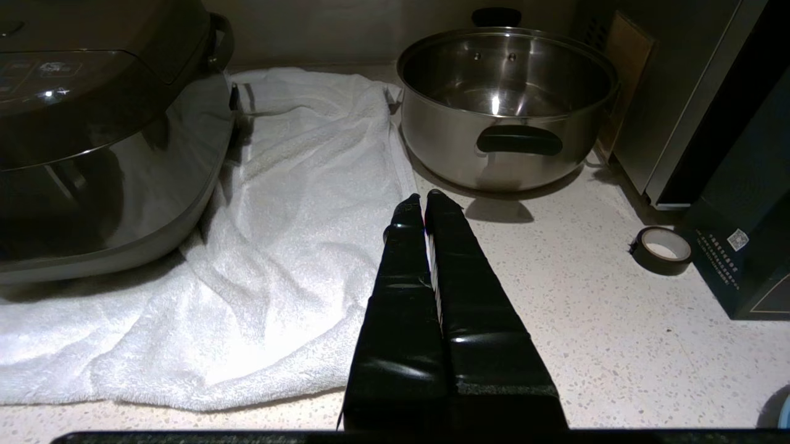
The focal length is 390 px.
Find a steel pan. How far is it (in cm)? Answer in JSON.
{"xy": [507, 105], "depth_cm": 56.0}
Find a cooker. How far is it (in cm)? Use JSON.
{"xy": [105, 136], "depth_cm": 27.7}
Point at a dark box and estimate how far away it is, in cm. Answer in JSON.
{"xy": [747, 246], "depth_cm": 34.2}
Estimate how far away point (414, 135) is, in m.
0.471
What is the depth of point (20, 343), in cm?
33.8
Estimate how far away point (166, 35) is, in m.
0.344
